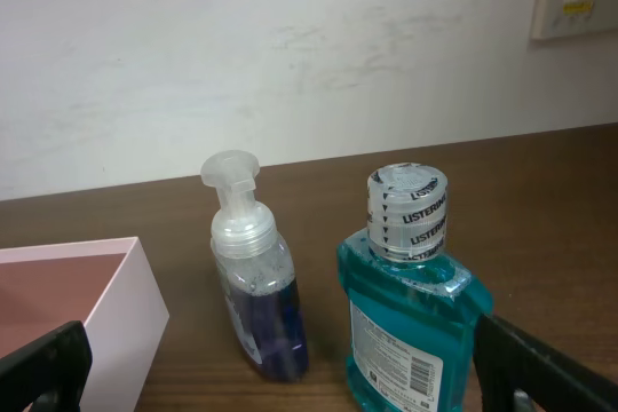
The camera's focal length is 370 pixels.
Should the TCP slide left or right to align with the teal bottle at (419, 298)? Looks like right.
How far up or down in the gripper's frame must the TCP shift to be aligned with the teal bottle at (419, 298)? Go 2.9cm down.
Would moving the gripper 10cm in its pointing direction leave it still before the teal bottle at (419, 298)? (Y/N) N
